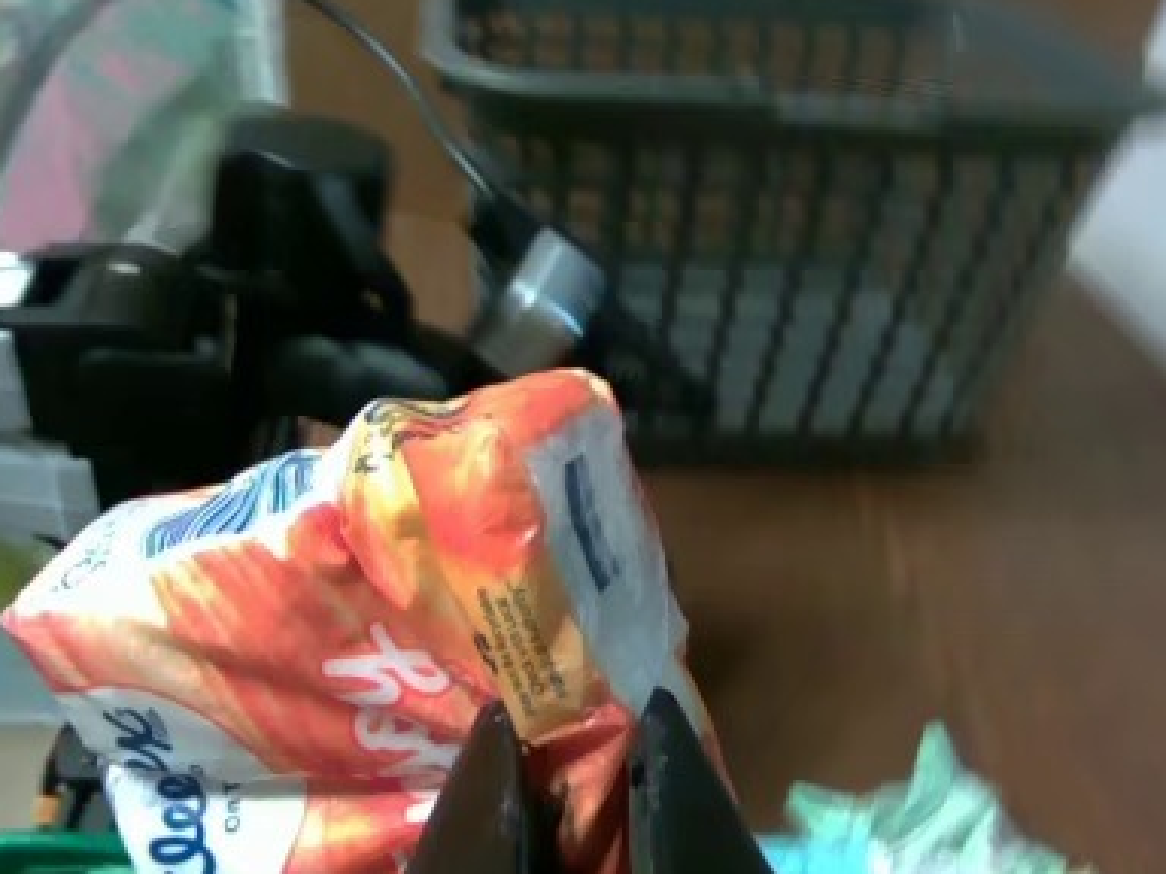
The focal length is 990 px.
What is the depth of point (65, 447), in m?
0.405
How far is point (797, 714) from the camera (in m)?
0.529
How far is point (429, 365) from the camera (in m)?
0.413
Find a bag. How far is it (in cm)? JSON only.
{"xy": [277, 626], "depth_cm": 10.5}
